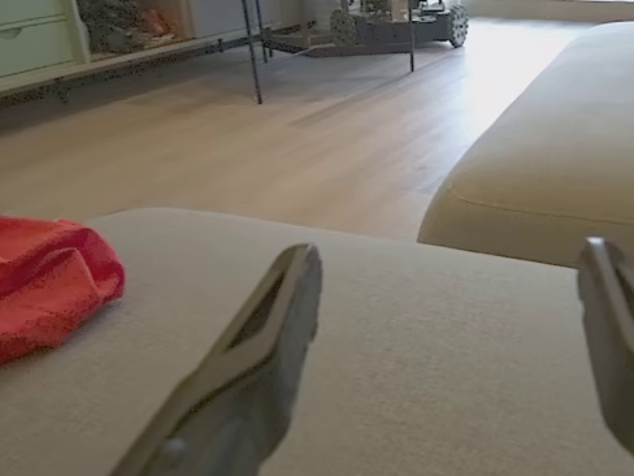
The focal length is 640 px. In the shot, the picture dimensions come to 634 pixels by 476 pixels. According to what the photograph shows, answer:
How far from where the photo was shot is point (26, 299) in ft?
1.36

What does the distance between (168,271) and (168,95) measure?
2.03 metres

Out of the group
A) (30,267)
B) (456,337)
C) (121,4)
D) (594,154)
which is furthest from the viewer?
(121,4)

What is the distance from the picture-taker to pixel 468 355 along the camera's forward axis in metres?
0.34

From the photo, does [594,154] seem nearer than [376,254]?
No

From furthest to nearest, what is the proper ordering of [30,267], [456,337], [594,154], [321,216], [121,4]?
[121,4], [321,216], [594,154], [30,267], [456,337]

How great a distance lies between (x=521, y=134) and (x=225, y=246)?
0.40 metres

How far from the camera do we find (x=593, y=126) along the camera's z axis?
2.357 feet

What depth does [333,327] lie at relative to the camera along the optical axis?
0.39 metres

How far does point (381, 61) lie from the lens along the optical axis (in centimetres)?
257.9

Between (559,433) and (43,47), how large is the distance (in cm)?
210.3

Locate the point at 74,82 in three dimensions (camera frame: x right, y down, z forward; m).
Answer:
(-0.909, -0.594, 2.605)

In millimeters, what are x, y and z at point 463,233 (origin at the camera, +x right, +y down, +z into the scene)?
(151, -2, 656)

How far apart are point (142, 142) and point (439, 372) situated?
1.74 m

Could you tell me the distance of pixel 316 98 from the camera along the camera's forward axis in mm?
2192

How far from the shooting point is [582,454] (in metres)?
0.27

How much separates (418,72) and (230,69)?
78.3 centimetres

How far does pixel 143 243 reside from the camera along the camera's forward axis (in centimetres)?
53.4

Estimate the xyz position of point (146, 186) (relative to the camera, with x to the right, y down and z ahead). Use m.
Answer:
(-0.399, -0.125, 1.648)

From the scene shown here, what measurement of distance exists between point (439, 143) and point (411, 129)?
14.4 centimetres

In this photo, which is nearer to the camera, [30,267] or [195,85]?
[30,267]

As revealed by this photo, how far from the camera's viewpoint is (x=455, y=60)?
8.139 feet

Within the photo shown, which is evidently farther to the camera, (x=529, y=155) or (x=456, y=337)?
(x=529, y=155)
